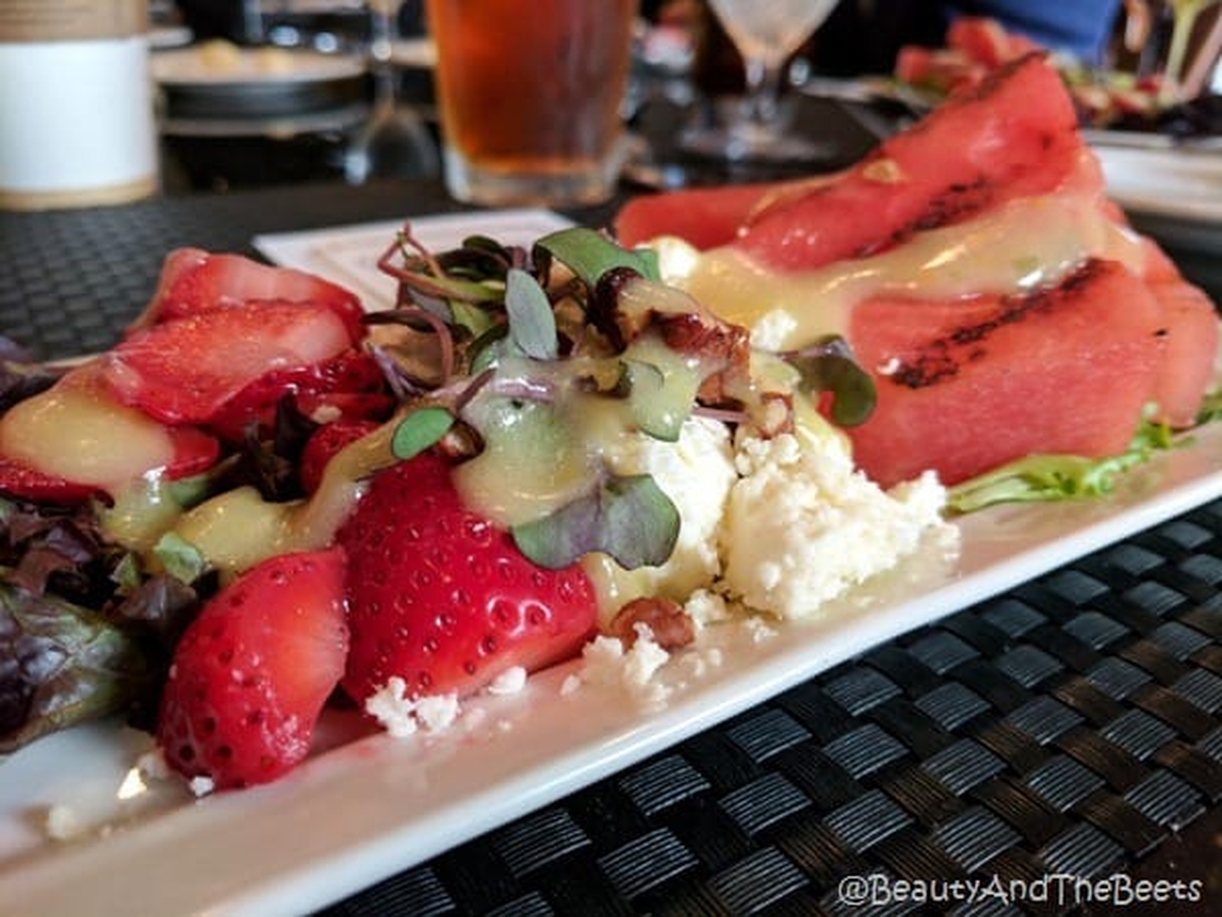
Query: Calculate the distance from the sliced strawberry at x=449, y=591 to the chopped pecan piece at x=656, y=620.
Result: 0.03 meters
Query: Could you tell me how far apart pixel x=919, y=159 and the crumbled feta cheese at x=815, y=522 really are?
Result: 0.12 meters
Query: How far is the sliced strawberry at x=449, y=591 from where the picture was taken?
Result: 0.25 meters
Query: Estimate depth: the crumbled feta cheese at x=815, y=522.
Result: 0.27 meters
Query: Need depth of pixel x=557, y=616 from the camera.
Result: 0.26 meters
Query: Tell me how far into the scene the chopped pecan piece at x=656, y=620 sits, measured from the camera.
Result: 0.26 meters
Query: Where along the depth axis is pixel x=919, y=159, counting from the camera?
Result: 0.36 meters
